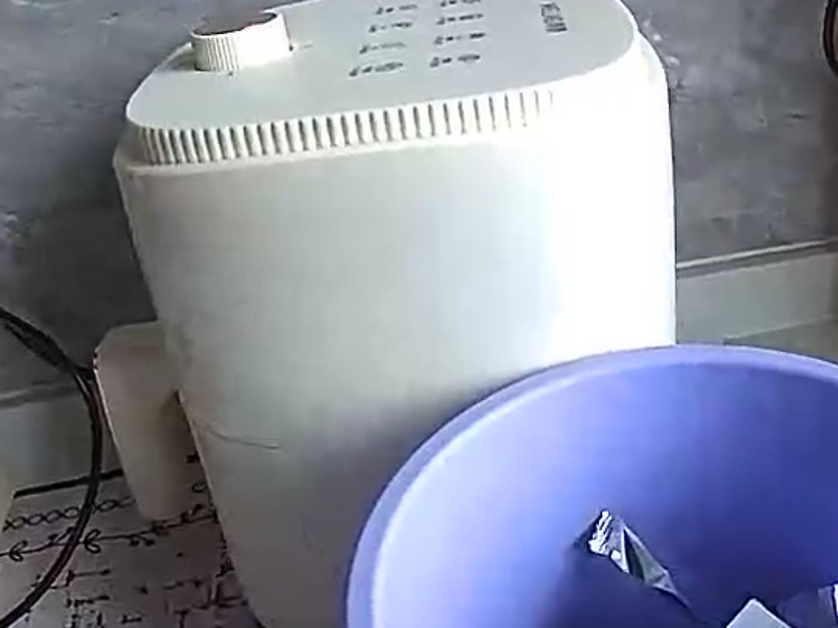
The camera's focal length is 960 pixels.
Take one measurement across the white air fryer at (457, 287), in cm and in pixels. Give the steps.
True size ≈ 19.0 cm
Endpoints: (174, 376), (673, 220)
Size in the image = √((673 - 174)² + (376 - 220)²) = 523 px
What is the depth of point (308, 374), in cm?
32.3
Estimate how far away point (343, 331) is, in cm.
30.9
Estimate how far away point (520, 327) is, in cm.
30.1
